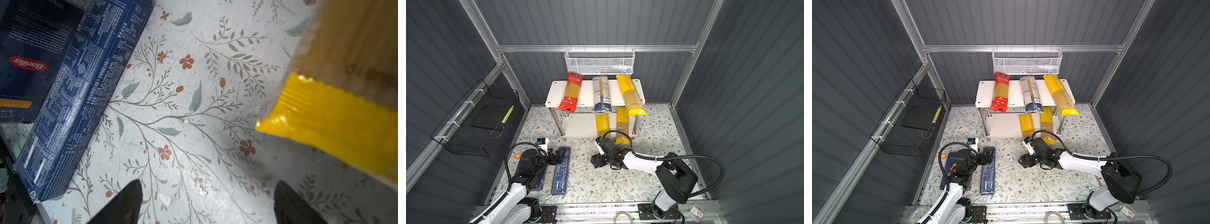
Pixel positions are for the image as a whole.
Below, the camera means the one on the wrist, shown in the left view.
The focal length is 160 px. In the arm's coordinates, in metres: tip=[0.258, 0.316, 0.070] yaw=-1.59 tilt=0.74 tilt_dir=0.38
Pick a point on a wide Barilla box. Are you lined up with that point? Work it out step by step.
Wide Barilla box: at (33, 52)
Spot straight below the gripper: (230, 170)
Offset right in the picture: about -0.261 m
Offset up in the picture: about 0.130 m
Picture right, in the arm's axes = (cos(yaw), sin(yaw)) = (cos(-1.59), sin(-1.59)) = (-0.019, -1.000)
Picture up, in the arm's axes = (-sin(yaw), cos(yaw)) = (1.000, -0.019)
Move = offset right * picture right + offset up * picture up = -0.261 * (-0.019, -1.000) + 0.130 * (1.000, -0.019) = (0.135, 0.259) m
Goal = tip + move = (0.258, 0.316) + (0.135, 0.259) = (0.393, 0.575) m
Distance to move = sqrt(0.135^2 + 0.259^2) = 0.292 m
Lined up (within 0.02 m)? 0.292 >= 0.02, so no
